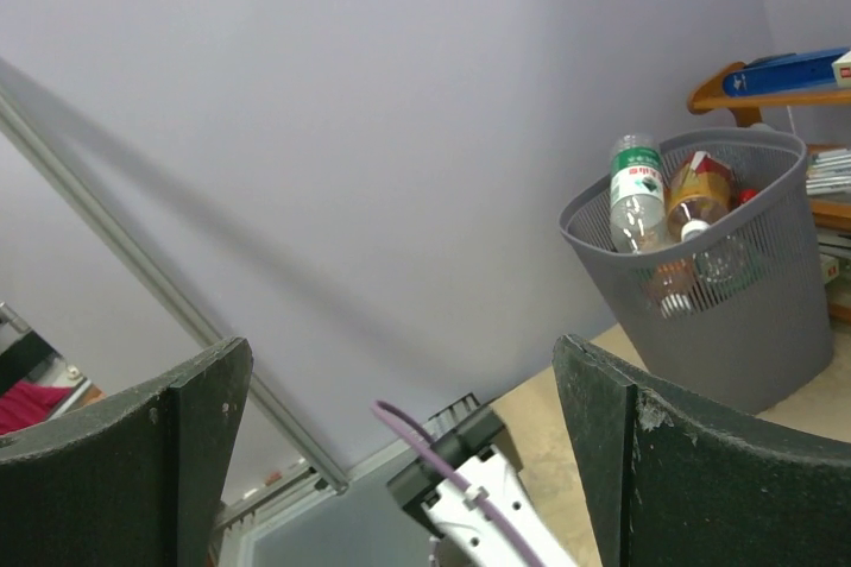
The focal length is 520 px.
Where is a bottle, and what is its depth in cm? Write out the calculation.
Position in the image: (636, 165)
Edges: (610, 194), (663, 191)
Apparent span = √((663 - 610)² + (194 - 191)²) = 53 px
Actual span ≈ 6.1 cm
Depth = focal length × actual span / apparent span = 520 × 6.1 / 53 = 59.8 cm
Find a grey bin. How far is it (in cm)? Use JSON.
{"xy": [742, 347], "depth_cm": 59.6}
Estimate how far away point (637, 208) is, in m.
0.611
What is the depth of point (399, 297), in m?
0.898
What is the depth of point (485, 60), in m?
0.773
